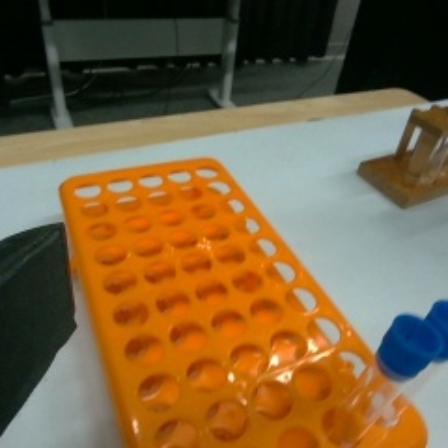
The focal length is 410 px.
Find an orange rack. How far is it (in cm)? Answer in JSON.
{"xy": [236, 353], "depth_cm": 19.9}
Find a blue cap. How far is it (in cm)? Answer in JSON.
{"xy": [447, 318], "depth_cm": 14.0}
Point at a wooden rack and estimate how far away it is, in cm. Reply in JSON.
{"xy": [417, 174], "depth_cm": 39.0}
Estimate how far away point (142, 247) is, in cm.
24.8
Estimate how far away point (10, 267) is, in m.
0.069
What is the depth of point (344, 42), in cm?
281.1
